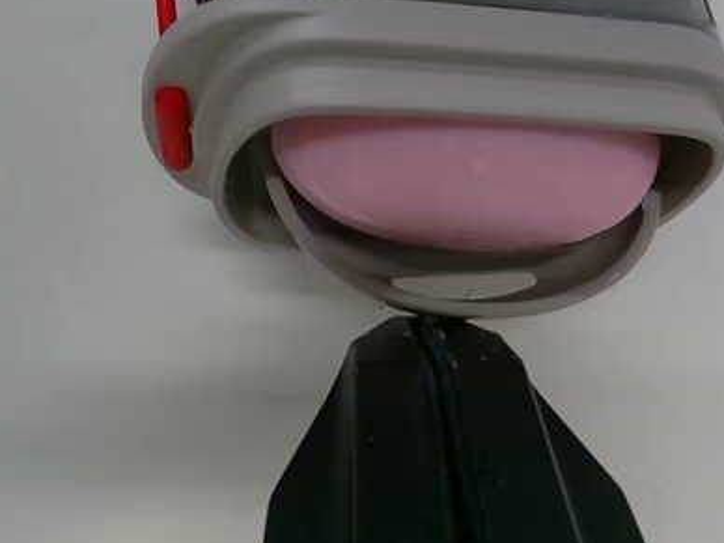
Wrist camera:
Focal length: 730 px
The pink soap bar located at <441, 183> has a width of 13 millimetres.
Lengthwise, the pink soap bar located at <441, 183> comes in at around 39 millimetres.
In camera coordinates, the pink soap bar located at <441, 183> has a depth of 76 millimetres.
